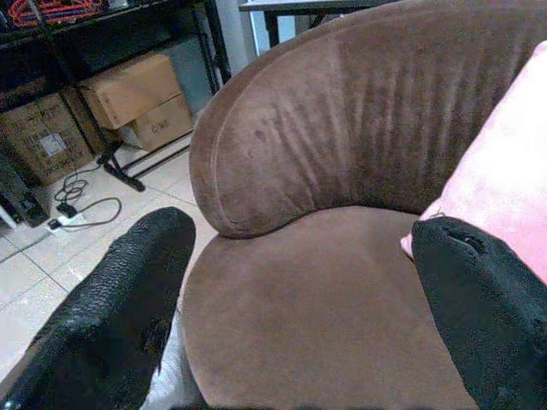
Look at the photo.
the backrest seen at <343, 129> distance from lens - 0.68 m
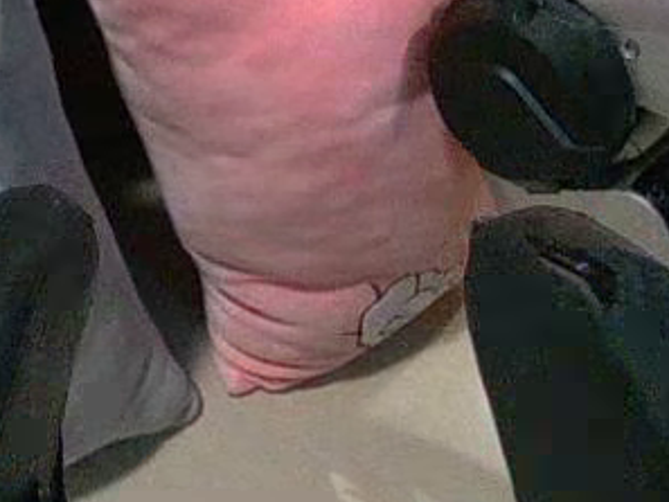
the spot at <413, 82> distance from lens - 0.40 m
